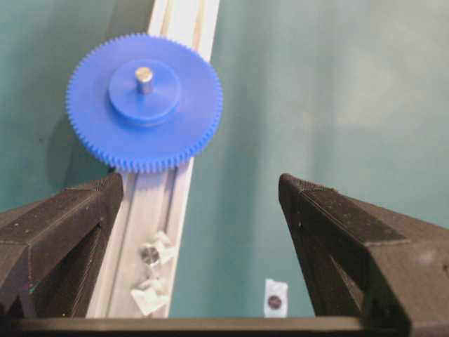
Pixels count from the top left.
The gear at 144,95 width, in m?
0.12 metres.
